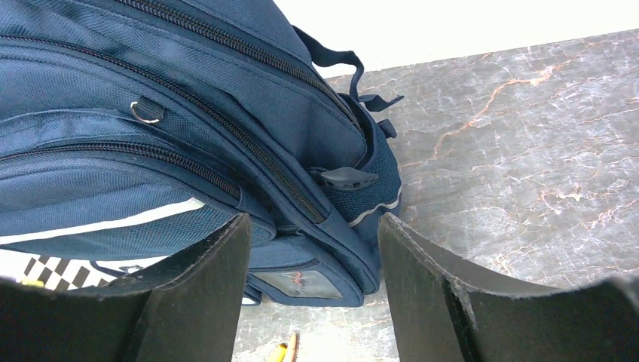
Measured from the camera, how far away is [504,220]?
1.231 feet

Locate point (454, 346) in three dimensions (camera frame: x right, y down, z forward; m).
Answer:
(0.028, 0.034, 0.067)

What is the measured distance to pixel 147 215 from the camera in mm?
172

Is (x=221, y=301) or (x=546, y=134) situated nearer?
(x=221, y=301)

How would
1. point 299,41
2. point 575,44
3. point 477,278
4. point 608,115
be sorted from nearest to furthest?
point 477,278, point 299,41, point 608,115, point 575,44

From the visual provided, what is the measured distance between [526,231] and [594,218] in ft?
0.215

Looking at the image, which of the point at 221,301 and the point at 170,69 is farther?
the point at 170,69

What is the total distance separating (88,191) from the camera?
15.8cm

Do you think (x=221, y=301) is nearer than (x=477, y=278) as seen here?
No

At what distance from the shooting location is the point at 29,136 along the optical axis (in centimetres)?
14.9

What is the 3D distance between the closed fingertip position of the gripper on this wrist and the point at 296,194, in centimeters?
6.0

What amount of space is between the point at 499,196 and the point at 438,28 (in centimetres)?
26.2

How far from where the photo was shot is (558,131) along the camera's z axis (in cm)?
39.1

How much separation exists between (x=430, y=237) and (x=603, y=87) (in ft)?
0.910

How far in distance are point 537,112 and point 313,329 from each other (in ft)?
1.296

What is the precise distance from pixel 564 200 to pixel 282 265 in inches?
12.57

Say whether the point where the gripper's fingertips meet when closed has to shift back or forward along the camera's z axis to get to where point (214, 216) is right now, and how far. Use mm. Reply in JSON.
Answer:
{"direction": "forward", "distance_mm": 40}

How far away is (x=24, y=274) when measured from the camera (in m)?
0.695

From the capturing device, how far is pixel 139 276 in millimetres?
78

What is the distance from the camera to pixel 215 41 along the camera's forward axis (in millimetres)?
149

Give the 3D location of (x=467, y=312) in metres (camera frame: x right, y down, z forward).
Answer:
(0.028, 0.025, 0.061)

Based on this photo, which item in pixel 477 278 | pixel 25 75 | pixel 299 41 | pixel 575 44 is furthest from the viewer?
pixel 575 44

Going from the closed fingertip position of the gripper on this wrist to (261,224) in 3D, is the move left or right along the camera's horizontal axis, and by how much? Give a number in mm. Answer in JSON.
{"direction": "left", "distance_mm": 33}

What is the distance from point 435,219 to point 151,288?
0.386m

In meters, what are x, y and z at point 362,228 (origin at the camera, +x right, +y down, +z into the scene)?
(0.039, 0.041, 0.284)

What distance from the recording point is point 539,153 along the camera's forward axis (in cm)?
39.0

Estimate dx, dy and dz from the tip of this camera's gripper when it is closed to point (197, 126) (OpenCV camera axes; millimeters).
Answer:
(-55, -43, 5)
